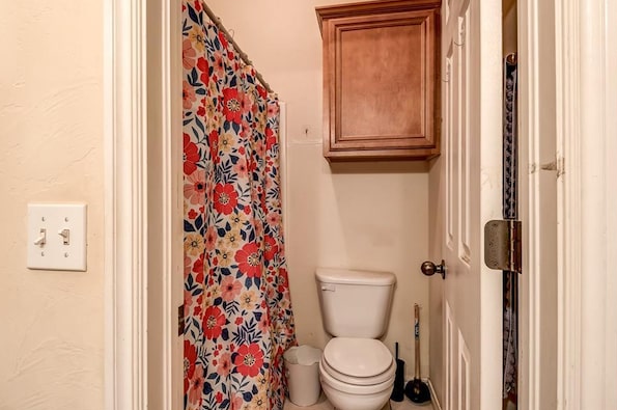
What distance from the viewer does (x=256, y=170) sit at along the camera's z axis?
1.63 m

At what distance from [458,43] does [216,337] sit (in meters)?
1.27

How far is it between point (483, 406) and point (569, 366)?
24 centimetres

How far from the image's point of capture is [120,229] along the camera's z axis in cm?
50

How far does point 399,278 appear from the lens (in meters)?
1.96

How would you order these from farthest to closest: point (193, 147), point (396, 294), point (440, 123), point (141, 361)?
point (396, 294)
point (440, 123)
point (193, 147)
point (141, 361)

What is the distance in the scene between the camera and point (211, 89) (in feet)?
3.72

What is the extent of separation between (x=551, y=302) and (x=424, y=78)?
4.67ft

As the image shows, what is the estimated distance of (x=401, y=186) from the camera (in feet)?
6.46

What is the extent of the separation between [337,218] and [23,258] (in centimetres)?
163

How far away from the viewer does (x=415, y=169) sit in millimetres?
1950

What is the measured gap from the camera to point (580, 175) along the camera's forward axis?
409mm

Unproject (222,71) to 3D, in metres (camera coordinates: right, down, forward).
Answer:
(-0.34, -0.52, 1.24)

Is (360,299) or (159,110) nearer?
(159,110)

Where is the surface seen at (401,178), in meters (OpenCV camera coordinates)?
(0.57, -0.17, 1.97)

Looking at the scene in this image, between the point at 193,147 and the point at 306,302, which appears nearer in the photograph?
the point at 193,147

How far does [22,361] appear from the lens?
554 millimetres

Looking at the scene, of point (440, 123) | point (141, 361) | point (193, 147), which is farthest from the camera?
point (440, 123)

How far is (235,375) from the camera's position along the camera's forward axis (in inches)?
53.6

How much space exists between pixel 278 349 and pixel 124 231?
151cm

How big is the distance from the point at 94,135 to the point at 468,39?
780 mm

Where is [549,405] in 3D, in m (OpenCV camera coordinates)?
(0.34, 0.29, 0.46)

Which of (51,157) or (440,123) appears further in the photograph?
(440,123)
